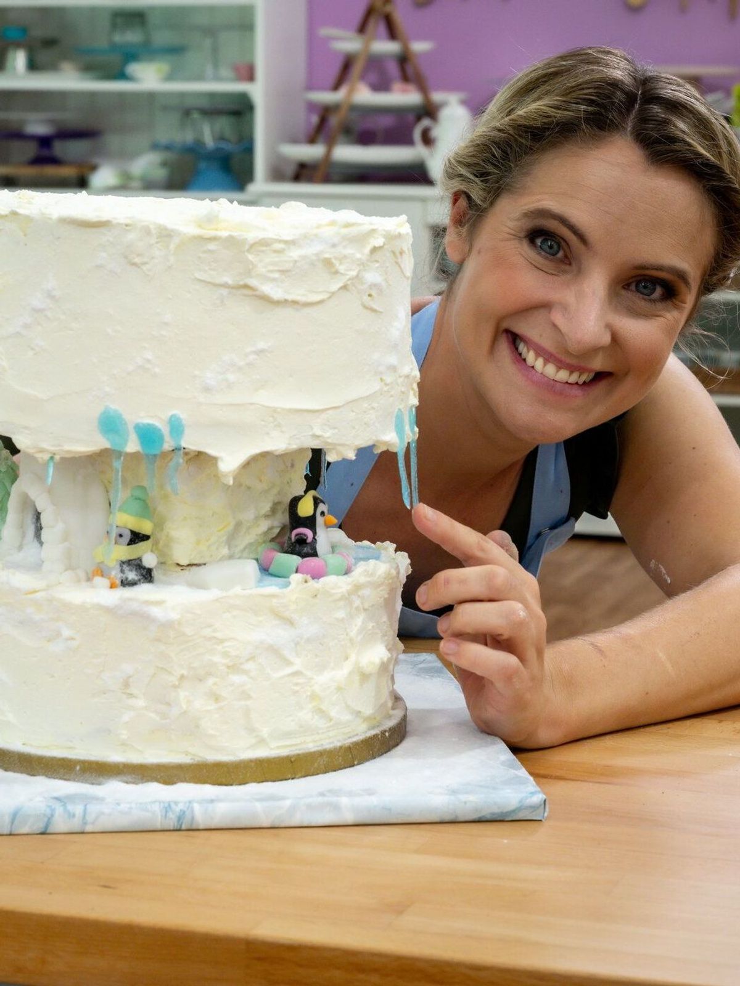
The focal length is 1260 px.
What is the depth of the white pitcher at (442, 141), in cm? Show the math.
Opposite edges: (467, 107), (427, 175)
Real size: about 25.3 cm
Size in the image = sqrt((467 - 427)^2 + (175 - 107)^2) = 79 px
Distance from the camera = focal length * real size / size in the image = 1260 * 25.3 / 79 = 403.5 cm
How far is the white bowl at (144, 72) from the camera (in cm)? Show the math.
Opposite edges: (124, 71), (171, 71)
Real size: about 15.9 cm
Size in the image = 171 - 124 = 47 px
Distance from the camera = focal length * real size / size in the image = 1260 * 15.9 / 47 = 426.3 cm
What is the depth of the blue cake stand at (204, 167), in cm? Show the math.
Opposite edges: (153, 148), (250, 148)
Real size: about 33.6 cm
Size in the image = 250 - 153 = 97 px
Distance from the camera = focal length * real size / size in the image = 1260 * 33.6 / 97 = 436.5 cm
